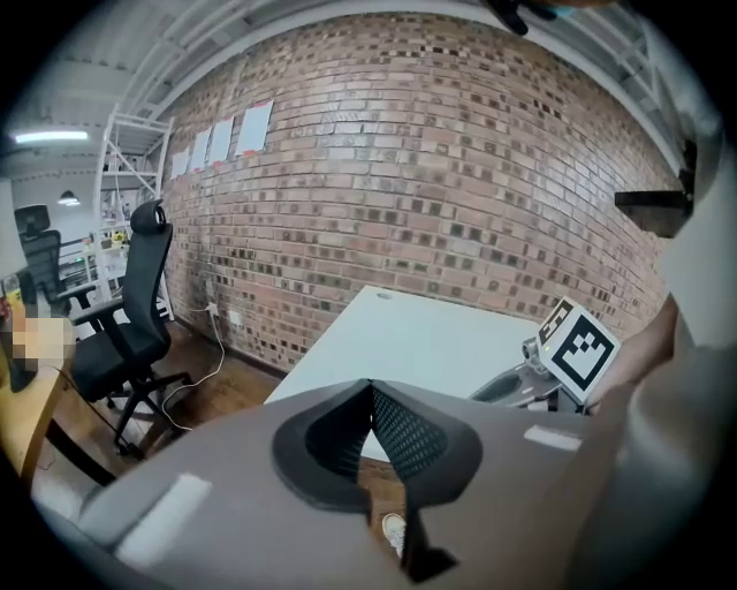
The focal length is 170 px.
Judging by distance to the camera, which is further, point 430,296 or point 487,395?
point 430,296

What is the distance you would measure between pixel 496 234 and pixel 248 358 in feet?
5.292

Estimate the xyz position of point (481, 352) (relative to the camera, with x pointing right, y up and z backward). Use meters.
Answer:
(0.279, -0.143, -0.369)

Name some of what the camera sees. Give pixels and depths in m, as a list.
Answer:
- table (426, 340): 0.394 m
- brick wall (461, 174): 0.538 m

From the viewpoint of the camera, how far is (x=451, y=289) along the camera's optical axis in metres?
0.676

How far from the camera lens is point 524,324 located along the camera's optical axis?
1.891ft

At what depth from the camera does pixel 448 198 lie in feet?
1.892

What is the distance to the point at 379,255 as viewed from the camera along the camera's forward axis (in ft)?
2.280

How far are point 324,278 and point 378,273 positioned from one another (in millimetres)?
249

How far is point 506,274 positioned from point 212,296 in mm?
1730

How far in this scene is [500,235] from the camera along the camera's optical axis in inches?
22.51

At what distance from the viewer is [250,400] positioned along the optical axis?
84.8cm

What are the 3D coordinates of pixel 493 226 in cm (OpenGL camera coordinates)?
(49.1, 26.4, -56.8)

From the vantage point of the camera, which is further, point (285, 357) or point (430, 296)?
point (285, 357)

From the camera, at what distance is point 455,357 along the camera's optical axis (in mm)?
342

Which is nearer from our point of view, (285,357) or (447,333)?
(447,333)

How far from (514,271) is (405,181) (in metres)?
0.574

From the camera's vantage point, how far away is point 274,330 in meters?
0.931
